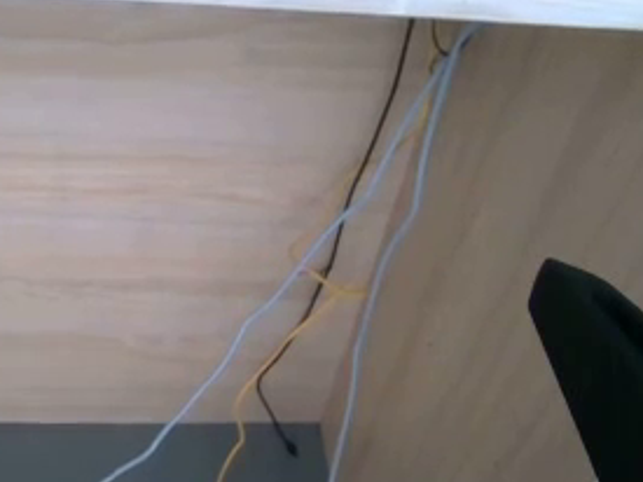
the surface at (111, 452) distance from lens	45.3 in
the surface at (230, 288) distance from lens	41.6 in
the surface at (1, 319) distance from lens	40.0 in
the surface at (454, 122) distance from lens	33.8 in
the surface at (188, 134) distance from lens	35.0 in
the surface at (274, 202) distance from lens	38.3 in
